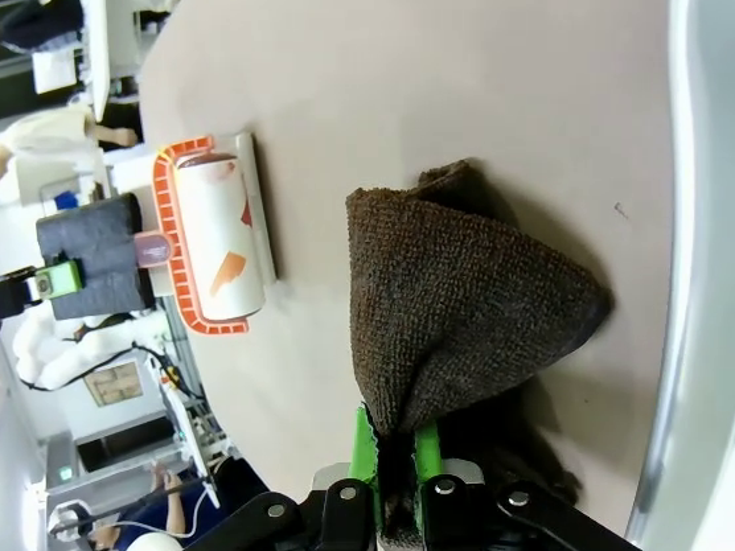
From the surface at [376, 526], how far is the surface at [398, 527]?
1 in

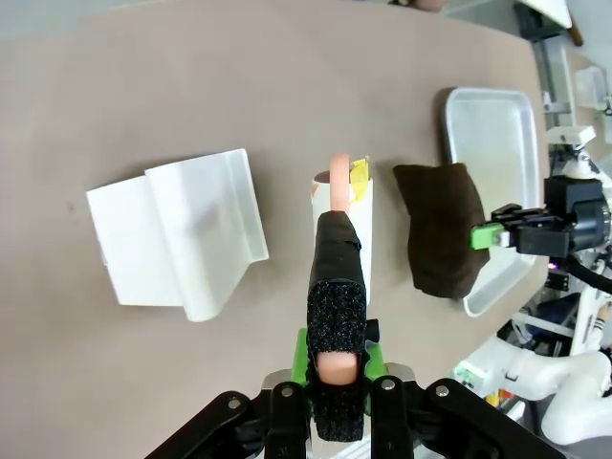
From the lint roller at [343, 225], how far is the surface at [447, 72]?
16 in

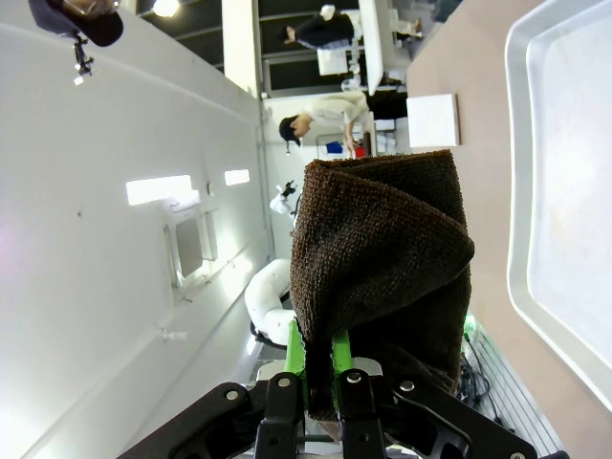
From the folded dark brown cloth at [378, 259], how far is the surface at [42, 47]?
92 in

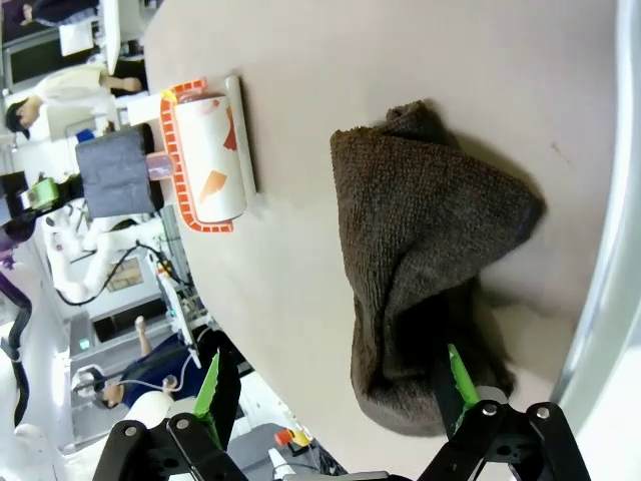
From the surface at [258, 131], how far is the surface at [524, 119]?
9 in

